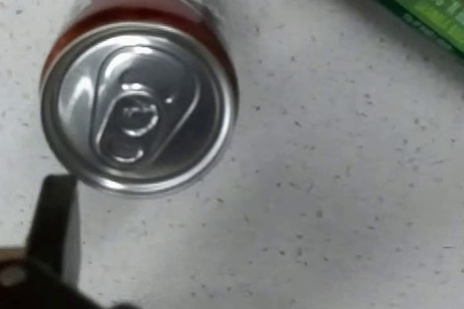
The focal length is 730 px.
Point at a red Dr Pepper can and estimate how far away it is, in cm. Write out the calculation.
Location: (138, 87)
Edge pixels: (45, 63), (232, 63)
Apparent span = 232 - 45 = 187 px
Actual span ≈ 5.0 cm
Distance = focal length · actual span / apparent span = 730 · 5.0 / 187 = 19.5 cm
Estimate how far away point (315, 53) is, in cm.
29.7
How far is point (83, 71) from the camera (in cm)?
19.6
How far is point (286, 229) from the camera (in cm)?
33.6
